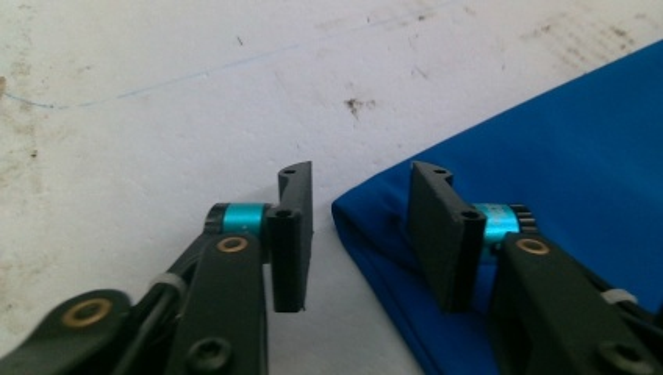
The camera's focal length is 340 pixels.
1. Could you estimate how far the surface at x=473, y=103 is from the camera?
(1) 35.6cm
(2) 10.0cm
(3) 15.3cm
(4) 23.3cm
3
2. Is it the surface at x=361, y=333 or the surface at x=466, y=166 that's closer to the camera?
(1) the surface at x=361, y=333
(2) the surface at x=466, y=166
1
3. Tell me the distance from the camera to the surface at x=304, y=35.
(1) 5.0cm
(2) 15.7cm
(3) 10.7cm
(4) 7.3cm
2
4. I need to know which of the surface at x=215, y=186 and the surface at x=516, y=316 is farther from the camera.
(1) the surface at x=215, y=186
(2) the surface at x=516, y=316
1
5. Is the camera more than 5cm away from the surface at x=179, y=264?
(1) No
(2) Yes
2
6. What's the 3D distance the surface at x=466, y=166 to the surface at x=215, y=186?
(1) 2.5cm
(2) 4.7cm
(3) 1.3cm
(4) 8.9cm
4
